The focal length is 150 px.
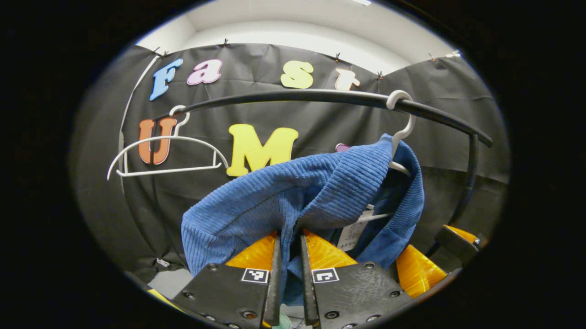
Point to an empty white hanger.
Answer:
(167, 155)

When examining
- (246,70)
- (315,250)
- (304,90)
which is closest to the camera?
(315,250)

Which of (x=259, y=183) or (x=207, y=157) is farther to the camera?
(x=207, y=157)

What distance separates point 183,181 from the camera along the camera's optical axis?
622 mm

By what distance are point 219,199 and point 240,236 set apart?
0.149 ft

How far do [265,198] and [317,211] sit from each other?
0.144 feet

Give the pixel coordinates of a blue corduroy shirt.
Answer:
[320,192]

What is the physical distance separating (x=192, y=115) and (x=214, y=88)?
0.635ft

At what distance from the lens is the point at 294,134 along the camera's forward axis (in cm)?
71.6

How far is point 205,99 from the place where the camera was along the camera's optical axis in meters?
0.57

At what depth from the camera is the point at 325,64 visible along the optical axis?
2.181ft

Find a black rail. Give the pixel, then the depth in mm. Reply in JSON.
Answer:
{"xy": [297, 96], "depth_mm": 144}

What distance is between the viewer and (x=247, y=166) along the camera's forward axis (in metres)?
0.70

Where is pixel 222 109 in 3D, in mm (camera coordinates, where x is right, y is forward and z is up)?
(-346, 614, 329)

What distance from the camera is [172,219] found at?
0.64 meters

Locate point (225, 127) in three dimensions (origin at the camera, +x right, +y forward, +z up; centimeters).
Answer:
(-32.4, 64.1, 22.6)

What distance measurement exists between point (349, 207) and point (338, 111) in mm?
788

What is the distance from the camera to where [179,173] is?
0.61 meters

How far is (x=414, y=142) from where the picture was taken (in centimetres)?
54.5

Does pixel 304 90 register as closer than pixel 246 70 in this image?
Yes
